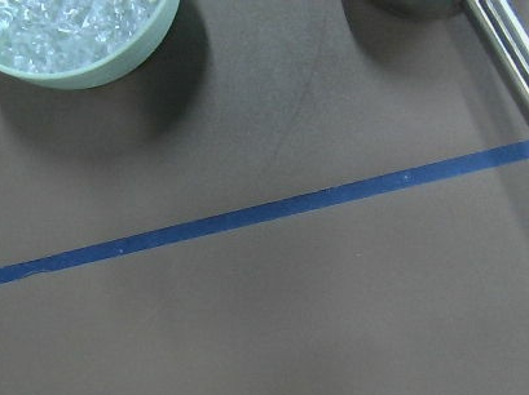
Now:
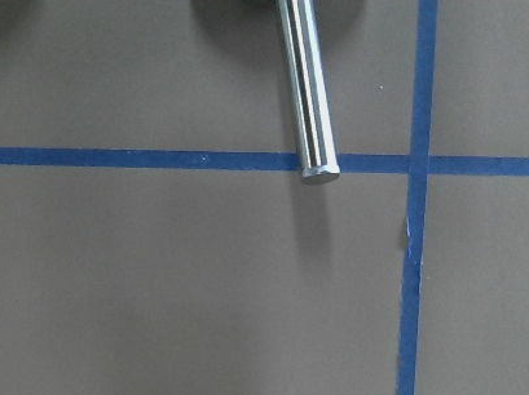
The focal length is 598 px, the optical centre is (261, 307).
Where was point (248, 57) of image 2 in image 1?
[424, 72]
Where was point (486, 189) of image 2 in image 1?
out of view
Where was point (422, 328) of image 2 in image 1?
out of view
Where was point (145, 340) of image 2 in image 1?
[392, 371]
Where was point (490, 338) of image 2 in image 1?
out of view
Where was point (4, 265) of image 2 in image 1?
[229, 332]
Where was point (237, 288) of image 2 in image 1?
[474, 294]
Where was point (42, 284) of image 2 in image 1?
[271, 342]
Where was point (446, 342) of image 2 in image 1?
out of view
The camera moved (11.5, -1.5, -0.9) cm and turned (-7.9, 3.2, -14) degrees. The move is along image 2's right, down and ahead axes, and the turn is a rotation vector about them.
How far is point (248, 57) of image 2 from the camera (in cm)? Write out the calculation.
Same point in image 1: (424, 72)
Lens distortion: small
Without the rotation = (424, 72) rotated by (7.9, -3.2, 14) degrees = (462, 22)
Disparity in x = 462 - 248 = 214 px
Pixels from centre = 462 - 261 = 201 px
Depth = (focal length × move right - pixels from centre × move ahead) / disparity = (598 × 11.5 - 201 × (-0.9)) / 214 = (6877 - (-180.9)) / 214 = 7057.9 / 214 = 33.0 cm
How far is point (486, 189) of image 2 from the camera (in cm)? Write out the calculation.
Same point in image 1: out of view, so can't triangulate
Depth ≈ 32.2 cm
